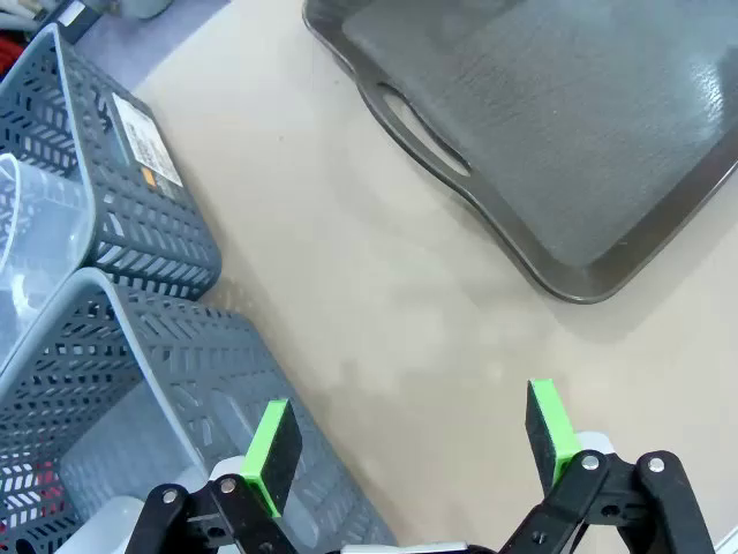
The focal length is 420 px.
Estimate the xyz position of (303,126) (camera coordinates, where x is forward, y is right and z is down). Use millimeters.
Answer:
(278, -48, -110)

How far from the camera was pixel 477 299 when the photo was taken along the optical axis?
24.1 cm

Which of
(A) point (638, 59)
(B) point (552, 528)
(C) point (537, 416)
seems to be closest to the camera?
(B) point (552, 528)

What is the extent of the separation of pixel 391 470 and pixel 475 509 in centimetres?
5.9

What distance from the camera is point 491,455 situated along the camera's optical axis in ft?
0.752

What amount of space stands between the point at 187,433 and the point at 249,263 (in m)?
0.158

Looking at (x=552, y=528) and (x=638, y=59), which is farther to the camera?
(x=638, y=59)

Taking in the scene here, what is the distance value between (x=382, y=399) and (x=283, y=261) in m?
0.109

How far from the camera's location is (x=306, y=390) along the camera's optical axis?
0.852 ft

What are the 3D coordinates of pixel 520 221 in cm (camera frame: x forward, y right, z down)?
(23.1, 8.6, -3.6)

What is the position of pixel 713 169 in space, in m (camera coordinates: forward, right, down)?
(0.192, 0.213, -0.072)

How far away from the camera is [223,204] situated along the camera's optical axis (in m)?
0.287

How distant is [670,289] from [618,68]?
15.1 cm

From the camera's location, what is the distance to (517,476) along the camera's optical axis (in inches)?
8.83

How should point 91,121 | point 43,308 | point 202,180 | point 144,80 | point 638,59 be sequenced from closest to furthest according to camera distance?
point 43,308, point 91,121, point 638,59, point 202,180, point 144,80

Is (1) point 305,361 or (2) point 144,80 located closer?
(1) point 305,361

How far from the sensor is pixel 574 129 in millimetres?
230

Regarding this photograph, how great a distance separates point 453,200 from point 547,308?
0.282 ft

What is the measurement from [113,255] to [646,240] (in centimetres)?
27.8

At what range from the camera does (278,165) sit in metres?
0.279

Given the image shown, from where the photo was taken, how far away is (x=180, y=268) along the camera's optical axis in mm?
232

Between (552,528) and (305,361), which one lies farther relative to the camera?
(305,361)

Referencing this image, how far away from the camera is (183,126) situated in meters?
0.305
